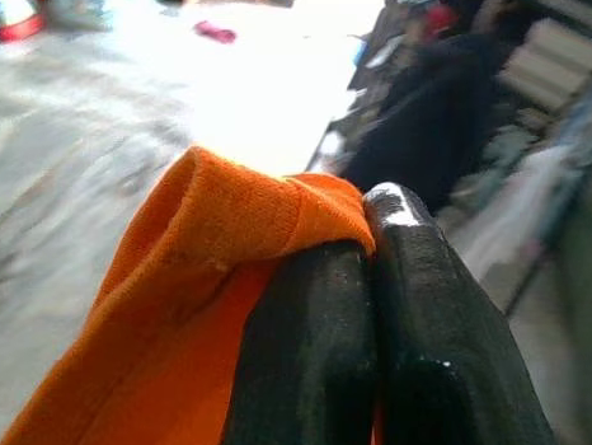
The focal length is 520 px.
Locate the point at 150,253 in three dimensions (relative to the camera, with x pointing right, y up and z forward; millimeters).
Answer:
(-18, -4, 66)

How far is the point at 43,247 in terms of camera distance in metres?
1.123

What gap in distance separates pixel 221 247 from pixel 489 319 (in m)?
0.035

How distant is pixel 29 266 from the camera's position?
1079mm

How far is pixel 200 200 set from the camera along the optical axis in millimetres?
62

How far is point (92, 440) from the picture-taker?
3.17 inches

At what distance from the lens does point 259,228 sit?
0.066 meters

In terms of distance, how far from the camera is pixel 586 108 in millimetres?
680

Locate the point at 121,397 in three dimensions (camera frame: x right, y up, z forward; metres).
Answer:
(-0.026, -0.026, 0.079)

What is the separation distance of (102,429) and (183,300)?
1.05 inches

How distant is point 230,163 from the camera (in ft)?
0.215

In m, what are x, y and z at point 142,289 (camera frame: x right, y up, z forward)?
(-0.020, -0.008, 0.067)

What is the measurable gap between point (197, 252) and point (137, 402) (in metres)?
0.030

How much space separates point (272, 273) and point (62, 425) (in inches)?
1.51

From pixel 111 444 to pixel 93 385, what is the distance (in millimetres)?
12

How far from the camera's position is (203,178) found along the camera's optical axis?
62mm

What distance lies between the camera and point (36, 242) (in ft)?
3.692
